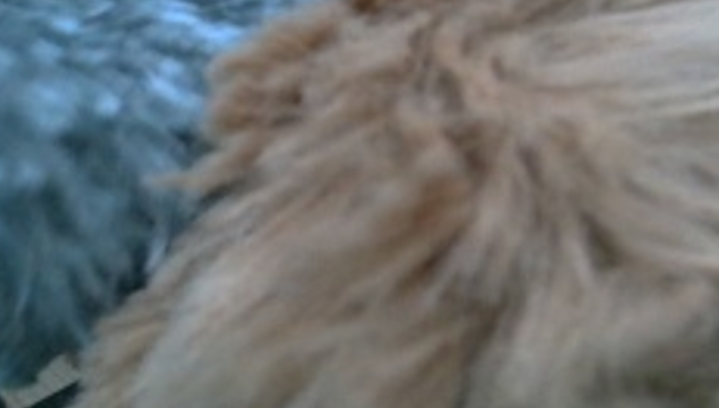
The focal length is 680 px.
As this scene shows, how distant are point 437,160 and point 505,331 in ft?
0.056

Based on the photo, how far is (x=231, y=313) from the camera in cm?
6.3

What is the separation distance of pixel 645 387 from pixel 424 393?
0.018 m

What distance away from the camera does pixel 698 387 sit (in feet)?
0.186

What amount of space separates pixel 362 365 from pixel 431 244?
12 mm

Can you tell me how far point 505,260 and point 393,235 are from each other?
0.010 m

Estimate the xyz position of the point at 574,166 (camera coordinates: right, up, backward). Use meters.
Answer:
(0.020, 0.004, -0.064)

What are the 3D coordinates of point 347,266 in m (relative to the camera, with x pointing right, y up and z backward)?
(-0.001, -0.006, -0.063)

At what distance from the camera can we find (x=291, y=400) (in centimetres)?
6.0

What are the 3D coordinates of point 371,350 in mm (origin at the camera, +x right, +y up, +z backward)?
(1, -12, -60)

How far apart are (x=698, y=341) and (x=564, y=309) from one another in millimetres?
11

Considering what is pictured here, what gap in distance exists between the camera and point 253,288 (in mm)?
64

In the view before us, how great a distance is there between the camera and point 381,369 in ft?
0.193

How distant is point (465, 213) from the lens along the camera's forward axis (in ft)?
0.207

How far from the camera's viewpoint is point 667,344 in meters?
0.057

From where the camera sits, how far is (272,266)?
0.211 ft

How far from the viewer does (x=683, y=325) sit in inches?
2.26
